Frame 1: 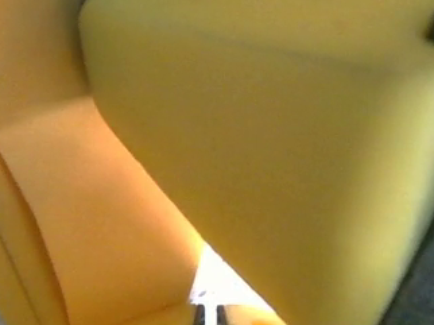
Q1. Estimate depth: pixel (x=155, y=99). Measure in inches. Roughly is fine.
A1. 2

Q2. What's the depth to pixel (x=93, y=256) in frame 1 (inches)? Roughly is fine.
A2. 3

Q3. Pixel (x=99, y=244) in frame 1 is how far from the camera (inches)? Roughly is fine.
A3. 3

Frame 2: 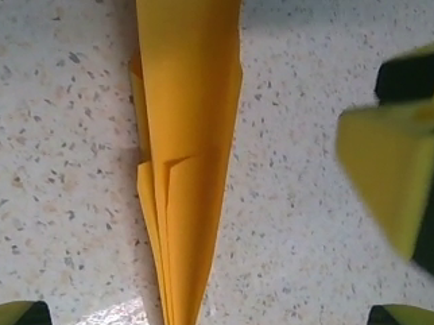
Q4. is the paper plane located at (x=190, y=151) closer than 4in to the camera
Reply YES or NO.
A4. NO

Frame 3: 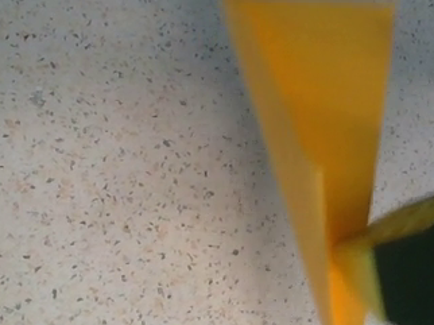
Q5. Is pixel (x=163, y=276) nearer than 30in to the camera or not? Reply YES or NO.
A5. YES

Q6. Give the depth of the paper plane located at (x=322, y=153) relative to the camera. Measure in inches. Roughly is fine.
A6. 10

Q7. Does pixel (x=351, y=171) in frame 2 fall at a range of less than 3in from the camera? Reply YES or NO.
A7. NO

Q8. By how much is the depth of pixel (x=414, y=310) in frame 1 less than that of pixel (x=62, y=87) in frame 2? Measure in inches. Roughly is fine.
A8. 6

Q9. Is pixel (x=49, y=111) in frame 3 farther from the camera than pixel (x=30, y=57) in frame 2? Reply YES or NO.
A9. YES

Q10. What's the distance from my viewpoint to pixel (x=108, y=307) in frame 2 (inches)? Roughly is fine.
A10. 8

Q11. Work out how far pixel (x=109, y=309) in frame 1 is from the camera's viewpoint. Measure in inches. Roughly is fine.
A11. 3

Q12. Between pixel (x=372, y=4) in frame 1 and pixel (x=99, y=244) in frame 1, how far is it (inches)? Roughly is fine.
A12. 2

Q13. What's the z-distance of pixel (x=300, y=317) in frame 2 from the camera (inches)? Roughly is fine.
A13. 11

